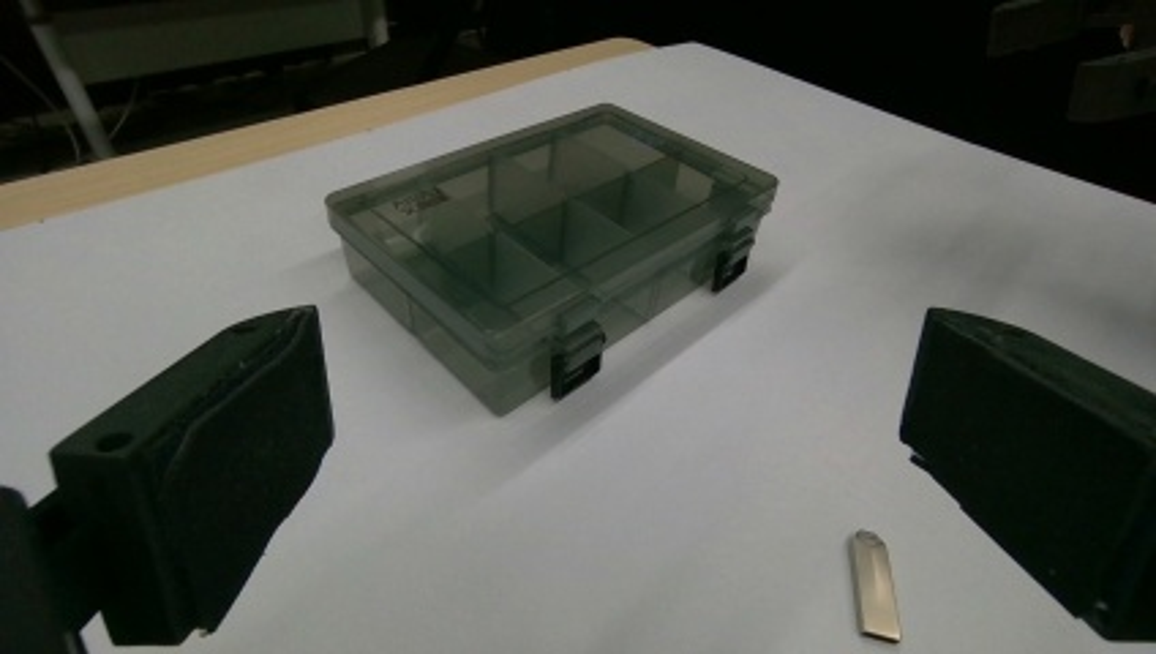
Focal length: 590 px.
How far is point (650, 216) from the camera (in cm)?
32.8
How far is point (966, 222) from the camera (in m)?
0.41
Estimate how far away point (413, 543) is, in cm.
20.4
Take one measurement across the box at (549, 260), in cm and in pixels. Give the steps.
True span ≈ 20.8 cm
Opposite edges: (392, 313), (775, 185)
Span in the image = sqrt((775 - 392)^2 + (313 - 185)^2) = 404 px
